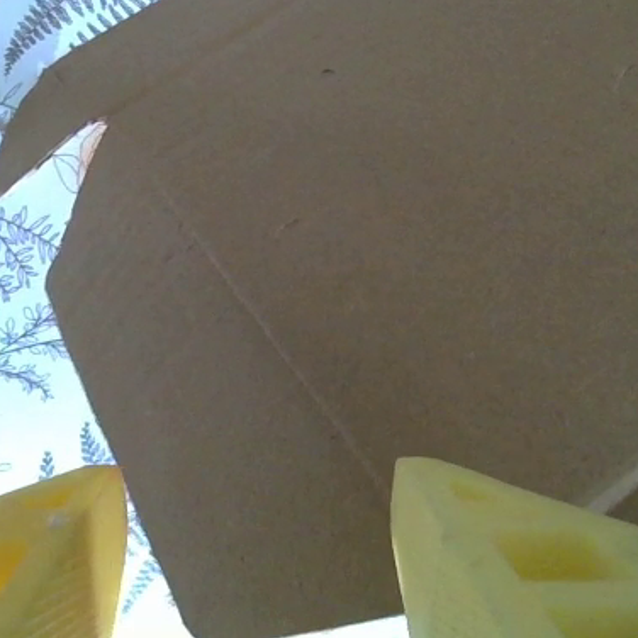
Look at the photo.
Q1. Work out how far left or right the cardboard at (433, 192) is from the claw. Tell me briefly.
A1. 1.4 inches to the right, approximately.

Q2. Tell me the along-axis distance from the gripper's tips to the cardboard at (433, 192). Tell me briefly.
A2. About 2.2 inches.

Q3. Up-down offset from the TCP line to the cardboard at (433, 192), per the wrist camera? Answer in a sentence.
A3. Nudge it 1.0 inches up.

